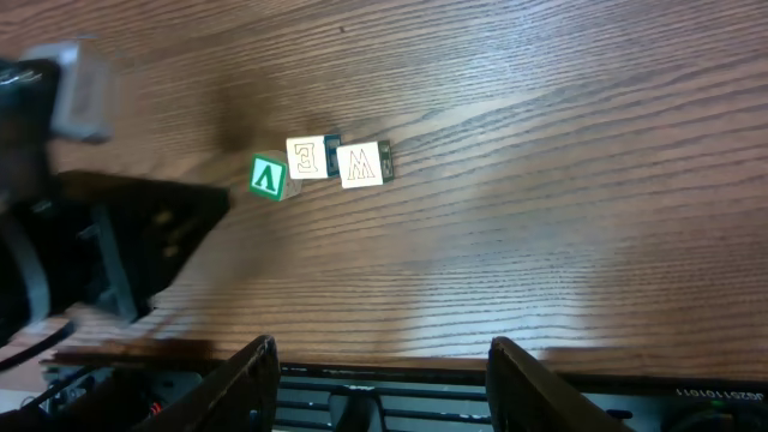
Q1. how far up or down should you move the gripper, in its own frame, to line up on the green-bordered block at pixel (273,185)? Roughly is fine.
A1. down 0.03 m

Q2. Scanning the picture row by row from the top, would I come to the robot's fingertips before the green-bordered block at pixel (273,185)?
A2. no

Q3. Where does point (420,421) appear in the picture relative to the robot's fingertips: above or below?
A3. below

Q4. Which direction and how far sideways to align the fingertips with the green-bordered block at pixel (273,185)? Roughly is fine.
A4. left 0.08 m

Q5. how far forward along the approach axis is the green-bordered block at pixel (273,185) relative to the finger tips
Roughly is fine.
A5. ~0.20 m

